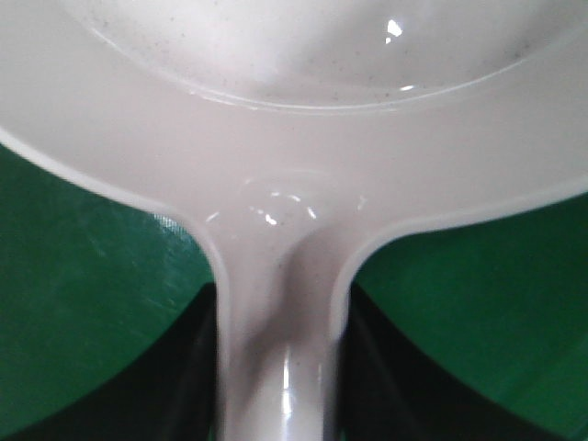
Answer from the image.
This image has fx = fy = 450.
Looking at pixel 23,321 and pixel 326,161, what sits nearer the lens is pixel 326,161.
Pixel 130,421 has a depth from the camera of 71 mm.
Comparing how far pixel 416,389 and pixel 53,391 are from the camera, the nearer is pixel 416,389.
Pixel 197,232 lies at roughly 105 mm from the camera.
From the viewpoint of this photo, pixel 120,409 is 65 mm away.
